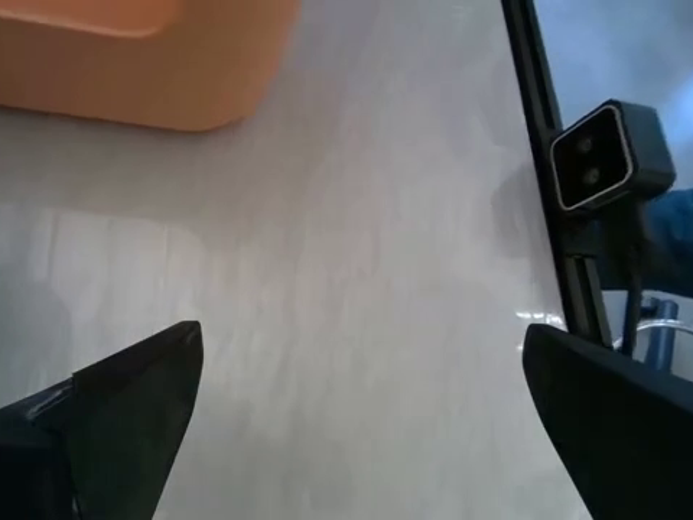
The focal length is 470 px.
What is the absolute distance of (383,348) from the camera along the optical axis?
22.7 cm

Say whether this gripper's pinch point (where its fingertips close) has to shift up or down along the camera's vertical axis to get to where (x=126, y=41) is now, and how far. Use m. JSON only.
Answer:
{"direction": "up", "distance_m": 0.097}

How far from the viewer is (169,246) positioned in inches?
8.46

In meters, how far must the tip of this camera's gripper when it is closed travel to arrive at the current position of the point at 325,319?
0.12

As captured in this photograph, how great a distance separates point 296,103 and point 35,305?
16.7cm

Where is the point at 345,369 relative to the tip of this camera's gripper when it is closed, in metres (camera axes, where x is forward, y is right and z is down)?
(0.109, -0.001, 0.031)

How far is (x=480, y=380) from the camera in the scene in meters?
0.24

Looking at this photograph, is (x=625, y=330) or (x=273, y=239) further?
(x=625, y=330)

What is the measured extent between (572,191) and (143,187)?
8.79 inches

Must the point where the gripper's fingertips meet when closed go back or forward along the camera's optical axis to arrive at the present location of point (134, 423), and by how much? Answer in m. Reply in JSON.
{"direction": "back", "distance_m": 0.036}

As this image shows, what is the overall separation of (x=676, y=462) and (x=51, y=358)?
0.21 meters

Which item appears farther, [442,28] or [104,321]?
[442,28]

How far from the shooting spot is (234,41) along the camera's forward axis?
17.1 centimetres

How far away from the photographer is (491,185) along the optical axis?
0.28m

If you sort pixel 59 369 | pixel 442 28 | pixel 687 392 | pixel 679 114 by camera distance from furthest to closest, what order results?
pixel 679 114
pixel 442 28
pixel 59 369
pixel 687 392

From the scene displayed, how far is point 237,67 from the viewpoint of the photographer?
0.611ft

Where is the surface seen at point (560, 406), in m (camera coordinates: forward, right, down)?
(0.093, 0.041, 0.028)

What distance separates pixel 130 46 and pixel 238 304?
0.376 ft

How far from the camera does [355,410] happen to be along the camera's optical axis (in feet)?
0.70

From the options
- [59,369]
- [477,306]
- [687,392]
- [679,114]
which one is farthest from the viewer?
[679,114]

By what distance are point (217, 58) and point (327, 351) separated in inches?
5.29

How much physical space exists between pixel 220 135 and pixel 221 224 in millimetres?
51

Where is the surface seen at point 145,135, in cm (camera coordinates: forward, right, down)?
(22.9, -10.2, -6.3)

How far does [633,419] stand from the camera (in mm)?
75

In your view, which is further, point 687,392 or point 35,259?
point 35,259

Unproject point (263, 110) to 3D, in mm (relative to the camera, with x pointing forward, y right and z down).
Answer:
(253, -46, -82)

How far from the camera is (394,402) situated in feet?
0.72
